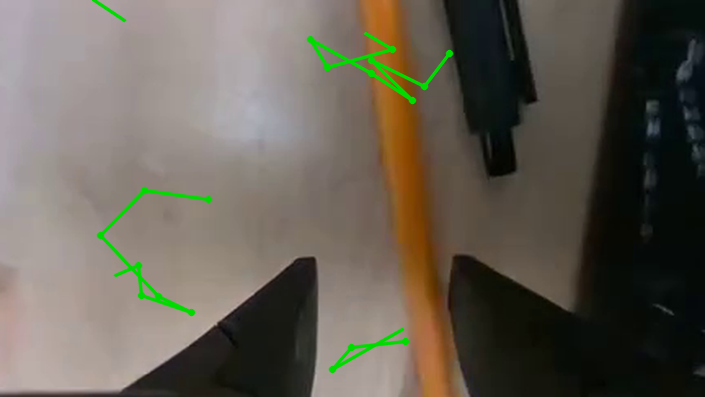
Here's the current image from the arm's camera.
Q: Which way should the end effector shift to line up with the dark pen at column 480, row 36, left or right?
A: right
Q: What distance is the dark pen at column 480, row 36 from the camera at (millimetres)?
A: 104
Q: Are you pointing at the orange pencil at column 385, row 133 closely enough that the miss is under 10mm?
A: No.
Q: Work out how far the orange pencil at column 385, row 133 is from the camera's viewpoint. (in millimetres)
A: 109
